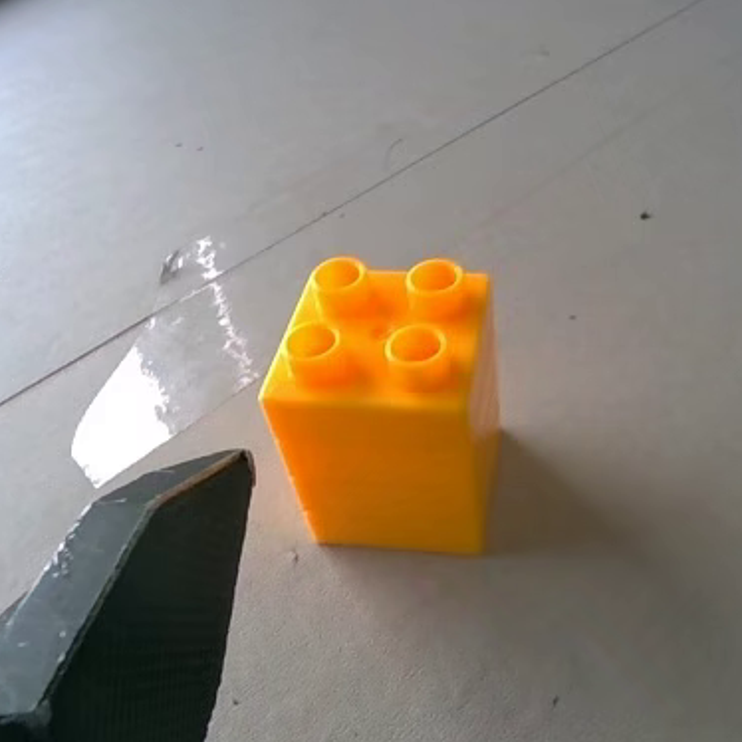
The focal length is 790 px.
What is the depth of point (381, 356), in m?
0.118
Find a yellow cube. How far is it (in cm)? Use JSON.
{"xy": [381, 383], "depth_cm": 11.5}
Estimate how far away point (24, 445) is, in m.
0.154
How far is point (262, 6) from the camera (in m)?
0.296
